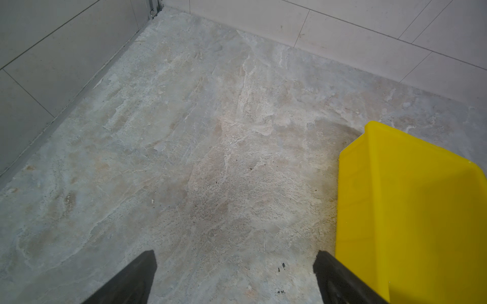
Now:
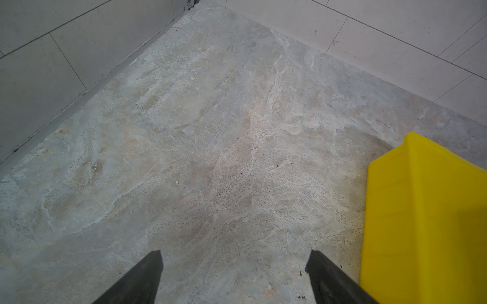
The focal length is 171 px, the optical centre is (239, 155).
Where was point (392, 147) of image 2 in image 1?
[360, 134]
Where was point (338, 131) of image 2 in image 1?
[308, 125]
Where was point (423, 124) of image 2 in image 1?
[391, 106]
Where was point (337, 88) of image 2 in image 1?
[307, 81]
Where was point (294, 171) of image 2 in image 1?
[268, 172]
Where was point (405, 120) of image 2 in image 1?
[374, 104]
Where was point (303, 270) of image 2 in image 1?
[282, 266]
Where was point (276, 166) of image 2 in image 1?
[250, 170]
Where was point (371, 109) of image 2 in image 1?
[341, 98]
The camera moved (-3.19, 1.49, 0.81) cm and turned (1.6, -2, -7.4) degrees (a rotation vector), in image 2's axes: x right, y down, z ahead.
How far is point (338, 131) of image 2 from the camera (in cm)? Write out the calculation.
Match in image 1: (308, 125)
Lens distortion: small
With the camera's turn undone = (308, 125) rotated by (-1.6, 2, 7.4) degrees = (318, 139)
Shift in x = 318 - 338 = -20 px
Pixels from centre = 318 - 239 = 79 px
Depth = (focal length * move right - pixels from centre * move ahead) / shift = (171 * (-3.19) - 79 * 0.81) / (-20) = (-545.49 - 63.99) / (-20) = -609.48 / (-20) = 30.5 cm
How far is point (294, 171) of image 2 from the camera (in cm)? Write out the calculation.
Match in image 1: (268, 172)
Lens distortion: small
With the camera's turn undone = (268, 172) rotated by (-1.6, 2, 7.4) degrees = (272, 181)
Shift in x = 272 - 294 = -22 px
Pixels from centre = 272 - 239 = 33 px
Depth = (focal length * move right - pixels from centre * move ahead) / shift = (171 * (-3.19) - 33 * 0.81) / (-22) = (-545.49 - 26.73) / (-22) = -572.22 / (-22) = 26.0 cm
